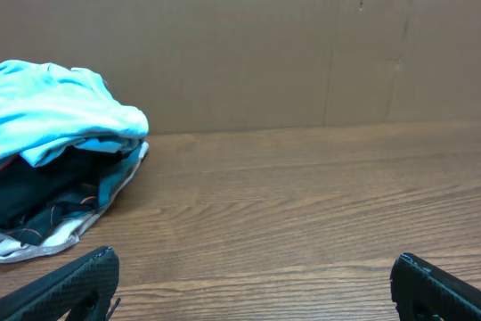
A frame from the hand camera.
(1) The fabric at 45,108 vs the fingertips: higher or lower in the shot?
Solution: The fabric at 45,108 is higher in the shot.
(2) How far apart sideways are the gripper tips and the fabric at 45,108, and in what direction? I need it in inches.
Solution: 9.1 in to the left to line up with the fabric at 45,108.
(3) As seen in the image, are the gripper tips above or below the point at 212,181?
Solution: In the image, the gripper tips are below the point at 212,181.
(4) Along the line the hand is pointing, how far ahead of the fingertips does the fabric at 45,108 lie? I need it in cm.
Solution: 23.7 cm or so.
